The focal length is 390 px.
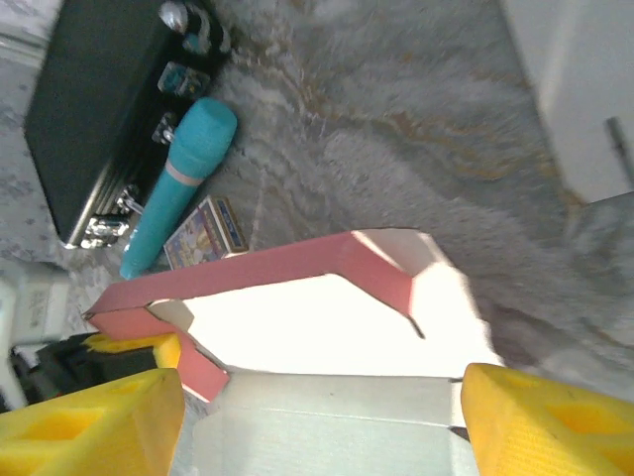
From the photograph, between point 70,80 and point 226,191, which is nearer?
point 226,191

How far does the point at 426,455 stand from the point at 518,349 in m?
0.085

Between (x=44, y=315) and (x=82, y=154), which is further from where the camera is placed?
(x=82, y=154)

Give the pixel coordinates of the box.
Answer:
(327,317)

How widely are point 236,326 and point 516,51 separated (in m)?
0.228

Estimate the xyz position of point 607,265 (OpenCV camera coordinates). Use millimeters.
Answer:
(139, 13, 184)

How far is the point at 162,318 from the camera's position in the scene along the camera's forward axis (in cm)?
24.8

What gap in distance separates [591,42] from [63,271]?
0.971 feet

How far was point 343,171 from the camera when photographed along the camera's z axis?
0.276 m

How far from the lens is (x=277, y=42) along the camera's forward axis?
31.2 centimetres

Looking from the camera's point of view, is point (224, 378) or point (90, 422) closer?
point (90, 422)

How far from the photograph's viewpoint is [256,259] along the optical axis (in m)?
0.184

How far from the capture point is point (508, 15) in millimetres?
206

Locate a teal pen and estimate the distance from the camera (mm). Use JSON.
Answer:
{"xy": [178, 183], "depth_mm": 344}

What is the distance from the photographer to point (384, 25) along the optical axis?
0.832ft

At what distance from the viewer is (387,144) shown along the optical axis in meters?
0.254

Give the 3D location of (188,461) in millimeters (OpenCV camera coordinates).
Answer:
(-136, 233, 401)

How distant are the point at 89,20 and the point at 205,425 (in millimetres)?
398

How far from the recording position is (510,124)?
209mm
